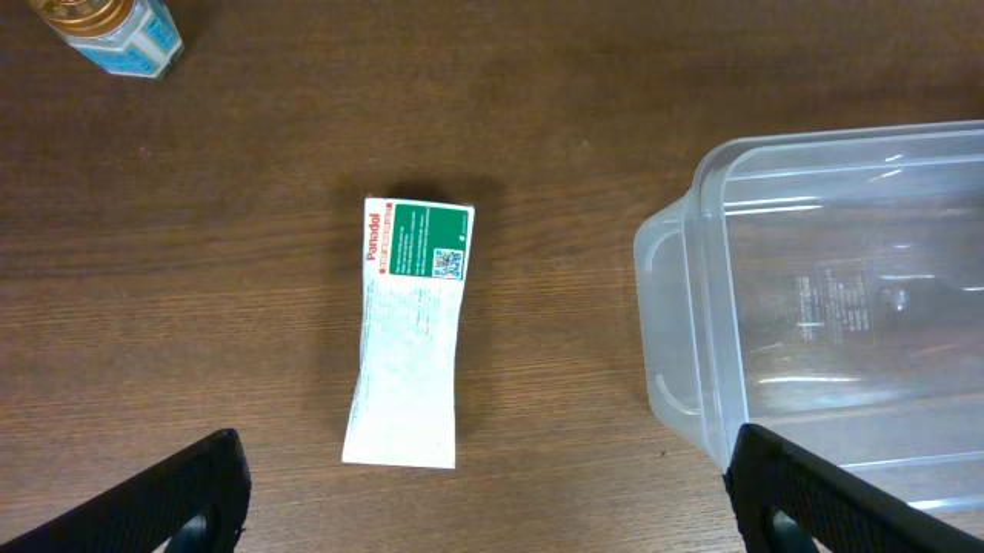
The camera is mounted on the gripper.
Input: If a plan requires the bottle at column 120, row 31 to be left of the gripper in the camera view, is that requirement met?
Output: yes
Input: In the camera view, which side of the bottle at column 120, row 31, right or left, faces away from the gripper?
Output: left
